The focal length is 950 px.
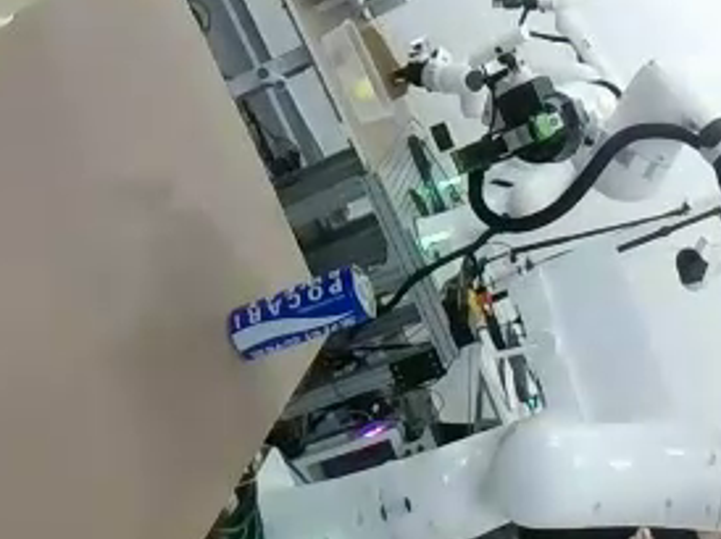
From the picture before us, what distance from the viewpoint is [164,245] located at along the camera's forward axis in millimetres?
885

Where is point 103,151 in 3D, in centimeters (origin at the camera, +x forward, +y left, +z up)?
(83.3, 22.8, 10.9)

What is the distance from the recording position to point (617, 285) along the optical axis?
131.55 inches

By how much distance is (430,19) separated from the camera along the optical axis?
11.192 feet

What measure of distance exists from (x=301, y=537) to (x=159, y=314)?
0.341m

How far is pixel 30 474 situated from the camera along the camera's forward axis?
57.0 centimetres

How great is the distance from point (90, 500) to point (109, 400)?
9.2cm

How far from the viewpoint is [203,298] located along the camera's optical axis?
36.67 inches

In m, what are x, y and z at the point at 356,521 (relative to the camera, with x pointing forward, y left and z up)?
(1.021, -0.001, -0.274)

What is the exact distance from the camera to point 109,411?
0.685 meters

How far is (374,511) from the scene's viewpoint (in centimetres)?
102.5

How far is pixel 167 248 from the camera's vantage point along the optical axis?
890 millimetres

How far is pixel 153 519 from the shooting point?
0.686m

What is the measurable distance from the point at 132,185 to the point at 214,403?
0.216 m

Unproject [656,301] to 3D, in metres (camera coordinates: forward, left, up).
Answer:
(3.371, -1.082, -0.102)
